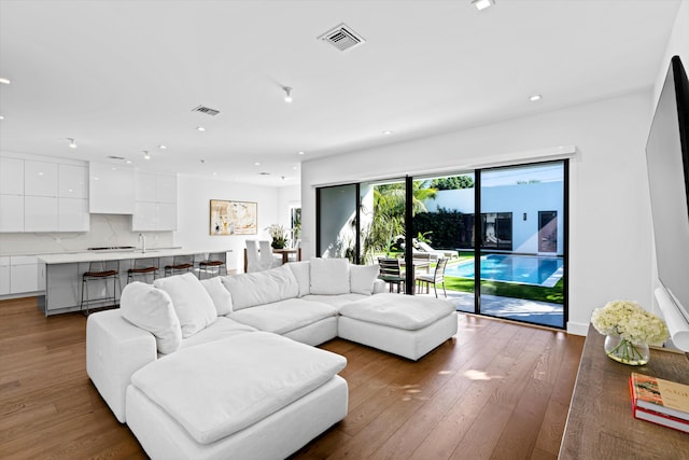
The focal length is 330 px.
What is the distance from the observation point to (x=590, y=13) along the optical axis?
7.20 ft

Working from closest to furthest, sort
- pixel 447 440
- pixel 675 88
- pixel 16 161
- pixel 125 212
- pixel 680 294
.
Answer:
pixel 675 88 → pixel 680 294 → pixel 447 440 → pixel 16 161 → pixel 125 212

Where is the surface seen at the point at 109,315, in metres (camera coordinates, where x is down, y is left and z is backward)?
(0.68, 1.87, -2.61)

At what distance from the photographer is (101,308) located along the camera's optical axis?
5293mm

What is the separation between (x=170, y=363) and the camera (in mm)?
1943

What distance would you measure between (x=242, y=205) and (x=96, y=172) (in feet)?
12.6

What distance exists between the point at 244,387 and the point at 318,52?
245 centimetres

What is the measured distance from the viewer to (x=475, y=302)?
4.77 meters

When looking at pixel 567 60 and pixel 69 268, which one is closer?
pixel 567 60

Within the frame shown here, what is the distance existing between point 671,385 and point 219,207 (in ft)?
31.2

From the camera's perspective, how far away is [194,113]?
4.04 m

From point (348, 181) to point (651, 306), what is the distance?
4.49m

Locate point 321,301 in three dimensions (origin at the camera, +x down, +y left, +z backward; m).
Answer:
(0.87, 0.28, -4.03)

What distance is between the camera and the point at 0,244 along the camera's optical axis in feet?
19.8

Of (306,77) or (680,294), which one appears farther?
(306,77)

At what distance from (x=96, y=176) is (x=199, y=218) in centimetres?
262

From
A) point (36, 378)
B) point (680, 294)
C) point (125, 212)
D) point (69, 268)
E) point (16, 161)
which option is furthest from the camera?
point (125, 212)

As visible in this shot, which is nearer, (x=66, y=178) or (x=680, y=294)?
(x=680, y=294)

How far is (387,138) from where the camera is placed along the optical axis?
5199mm

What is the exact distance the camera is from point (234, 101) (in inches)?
145

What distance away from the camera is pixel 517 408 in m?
2.32

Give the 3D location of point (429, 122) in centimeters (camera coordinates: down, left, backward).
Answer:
(-144, -113, -439)

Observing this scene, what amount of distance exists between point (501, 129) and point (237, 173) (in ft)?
20.8
